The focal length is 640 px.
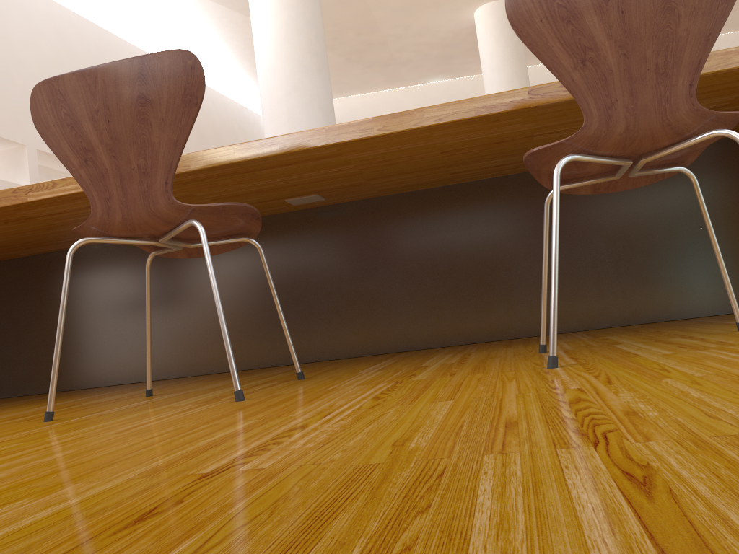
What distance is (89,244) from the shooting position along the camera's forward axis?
2498mm

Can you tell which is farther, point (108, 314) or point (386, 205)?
point (108, 314)

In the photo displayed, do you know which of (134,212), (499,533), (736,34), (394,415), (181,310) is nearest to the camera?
(499,533)

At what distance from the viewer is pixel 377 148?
1.65 metres

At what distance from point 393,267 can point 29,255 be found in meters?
1.49

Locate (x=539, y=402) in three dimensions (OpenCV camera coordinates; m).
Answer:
(0.19, 0.14, 0.72)

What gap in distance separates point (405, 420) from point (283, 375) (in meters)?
1.12

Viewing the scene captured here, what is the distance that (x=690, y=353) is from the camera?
102 centimetres

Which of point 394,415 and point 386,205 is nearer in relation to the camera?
point 394,415

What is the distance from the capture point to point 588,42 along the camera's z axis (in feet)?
3.58

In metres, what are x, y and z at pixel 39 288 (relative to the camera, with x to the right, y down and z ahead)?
(-1.32, 0.05, 2.57)

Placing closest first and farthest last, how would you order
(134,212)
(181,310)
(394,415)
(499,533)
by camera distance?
(499,533), (394,415), (134,212), (181,310)

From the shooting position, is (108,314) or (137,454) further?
(108,314)

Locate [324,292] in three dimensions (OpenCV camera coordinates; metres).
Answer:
(-0.16, 0.06, 2.31)

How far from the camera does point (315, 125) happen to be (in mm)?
3604

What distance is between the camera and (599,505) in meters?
0.34

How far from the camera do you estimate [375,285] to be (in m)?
2.27

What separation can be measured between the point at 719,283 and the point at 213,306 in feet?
5.71

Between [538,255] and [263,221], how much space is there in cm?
100

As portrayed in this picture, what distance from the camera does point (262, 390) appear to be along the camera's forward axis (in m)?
1.36

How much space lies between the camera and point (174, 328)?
7.98 feet

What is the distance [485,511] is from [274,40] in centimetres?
364

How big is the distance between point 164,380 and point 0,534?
2.02 metres
